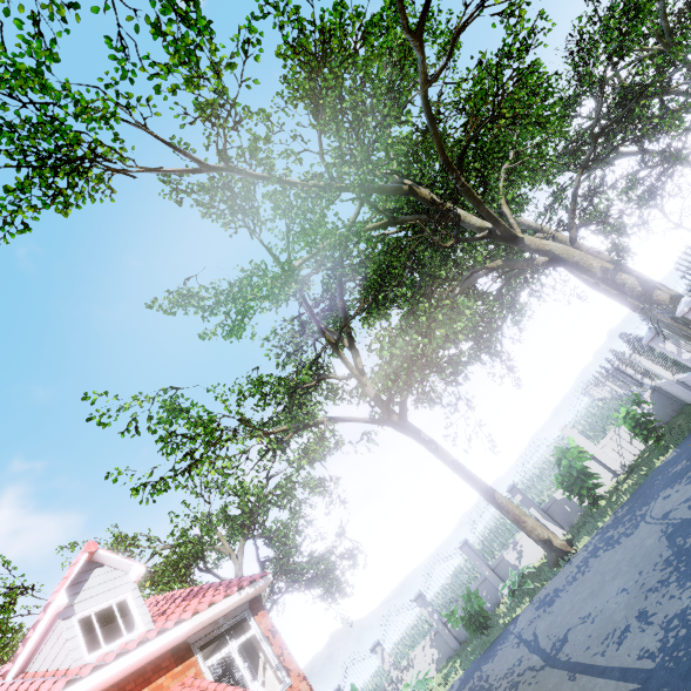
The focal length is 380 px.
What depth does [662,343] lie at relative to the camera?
8.68 m

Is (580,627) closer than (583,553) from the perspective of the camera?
Yes

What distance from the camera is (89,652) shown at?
538 inches

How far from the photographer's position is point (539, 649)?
9341 mm

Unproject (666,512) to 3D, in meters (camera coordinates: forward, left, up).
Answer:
(8.73, -7.36, -3.79)

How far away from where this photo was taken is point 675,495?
899 centimetres

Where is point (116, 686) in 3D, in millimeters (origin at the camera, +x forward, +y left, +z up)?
(8823, 5237, -7782)

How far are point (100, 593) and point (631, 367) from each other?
18715 millimetres

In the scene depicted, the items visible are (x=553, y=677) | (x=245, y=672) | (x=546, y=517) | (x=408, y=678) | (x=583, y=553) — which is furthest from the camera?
(x=408, y=678)

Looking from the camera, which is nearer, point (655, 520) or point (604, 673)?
point (604, 673)

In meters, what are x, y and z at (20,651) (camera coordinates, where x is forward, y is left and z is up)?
(9.58, 8.10, -7.60)

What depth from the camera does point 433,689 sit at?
15.3m

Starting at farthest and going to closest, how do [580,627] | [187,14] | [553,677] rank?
[580,627], [553,677], [187,14]

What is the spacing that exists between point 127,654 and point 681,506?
43.8 feet

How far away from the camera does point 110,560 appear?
10.8 m

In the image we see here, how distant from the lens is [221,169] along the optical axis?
37.8 ft

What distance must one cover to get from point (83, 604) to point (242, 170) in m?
12.6

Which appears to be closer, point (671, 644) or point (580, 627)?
point (671, 644)

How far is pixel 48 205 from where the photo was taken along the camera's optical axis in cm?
940

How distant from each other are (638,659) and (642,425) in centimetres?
837

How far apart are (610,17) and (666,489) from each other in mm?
14842

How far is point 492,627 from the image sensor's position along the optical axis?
13.7m

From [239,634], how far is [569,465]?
12.3m
